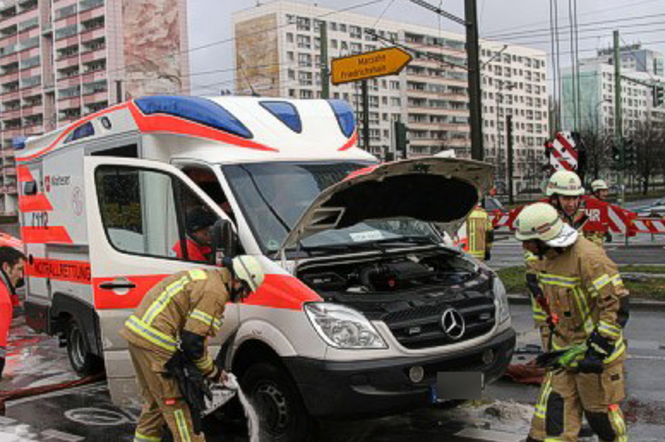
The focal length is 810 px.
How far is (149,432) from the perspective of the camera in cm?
541

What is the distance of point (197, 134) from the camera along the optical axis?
259 inches

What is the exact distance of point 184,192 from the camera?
6381 mm

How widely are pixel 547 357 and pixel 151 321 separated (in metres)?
2.46

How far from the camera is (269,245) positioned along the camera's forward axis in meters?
5.89

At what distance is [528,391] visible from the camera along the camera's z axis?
7444 millimetres

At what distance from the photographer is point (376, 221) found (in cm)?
653

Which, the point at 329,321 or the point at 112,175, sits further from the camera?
the point at 112,175

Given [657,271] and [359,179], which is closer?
[359,179]

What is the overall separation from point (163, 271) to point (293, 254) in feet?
4.09

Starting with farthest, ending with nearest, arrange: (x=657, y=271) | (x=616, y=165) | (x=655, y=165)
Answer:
(x=655, y=165) → (x=616, y=165) → (x=657, y=271)

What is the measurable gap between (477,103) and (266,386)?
1118 centimetres

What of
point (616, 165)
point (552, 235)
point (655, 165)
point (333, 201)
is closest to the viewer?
point (552, 235)

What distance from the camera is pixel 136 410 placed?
7.15 m

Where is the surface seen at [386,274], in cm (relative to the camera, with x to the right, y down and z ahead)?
(40, 40, 602)

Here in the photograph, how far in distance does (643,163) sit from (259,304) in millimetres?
72096

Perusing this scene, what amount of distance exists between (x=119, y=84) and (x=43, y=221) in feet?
87.6

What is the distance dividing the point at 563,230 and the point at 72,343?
5.69 metres

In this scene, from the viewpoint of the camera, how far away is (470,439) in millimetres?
6012

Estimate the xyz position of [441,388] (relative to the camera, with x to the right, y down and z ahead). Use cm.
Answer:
(73, 112, 546)

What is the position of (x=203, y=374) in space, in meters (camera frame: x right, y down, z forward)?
(-0.82, 0.97, 5.12)

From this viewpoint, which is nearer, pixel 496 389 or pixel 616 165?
pixel 496 389

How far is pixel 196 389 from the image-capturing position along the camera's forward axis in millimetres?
5079
